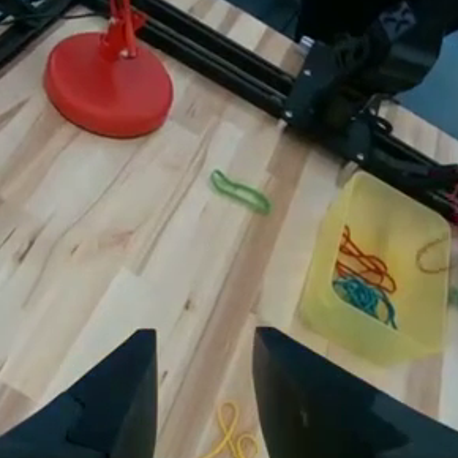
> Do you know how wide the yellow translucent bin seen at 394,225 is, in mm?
143 millimeters.
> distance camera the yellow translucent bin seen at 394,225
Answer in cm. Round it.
63 centimeters.
